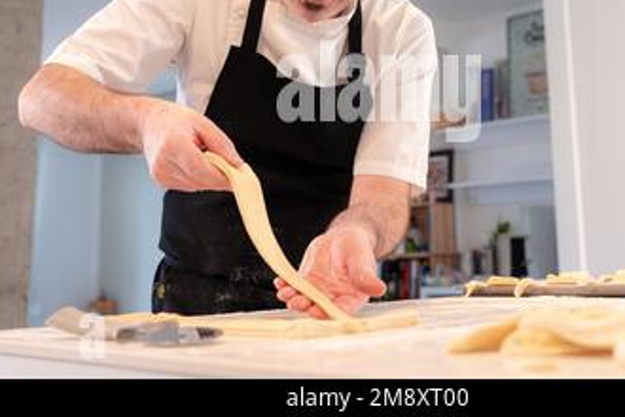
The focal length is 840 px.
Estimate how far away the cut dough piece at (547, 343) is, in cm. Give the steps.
Edges: (499, 351), (597, 352)
Real size: about 6.9 cm
Size in pixels = sqrt((597 - 499)^2 + (352 - 351)^2) = 98 px
Depth = focal length * real size / size in pixels = 840 * 6.9 / 98 = 59.1 cm
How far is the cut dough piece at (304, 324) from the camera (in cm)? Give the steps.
Edges: (194, 324), (416, 317)
Real size: about 21.6 cm
Size in pixels = sqrt((416 - 194)^2 + (324 - 317)^2) = 222 px
Depth = focal length * real size / size in pixels = 840 * 21.6 / 222 = 81.7 cm
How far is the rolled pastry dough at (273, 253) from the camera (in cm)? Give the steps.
Edges: (220, 155), (329, 318)
Real size: about 22.9 cm
Size in pixels = sqrt((329 - 220)^2 + (318 - 155)^2) = 196 px
Depth = focal length * real size / size in pixels = 840 * 22.9 / 196 = 98.1 cm
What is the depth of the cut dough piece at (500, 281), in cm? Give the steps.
Edges: (485, 280), (518, 281)
Real size: about 5.5 cm
Size in pixels = sqrt((518 - 485)^2 + (281 - 280)^2) = 33 px
Depth = focal length * real size / size in pixels = 840 * 5.5 / 33 = 140.0 cm
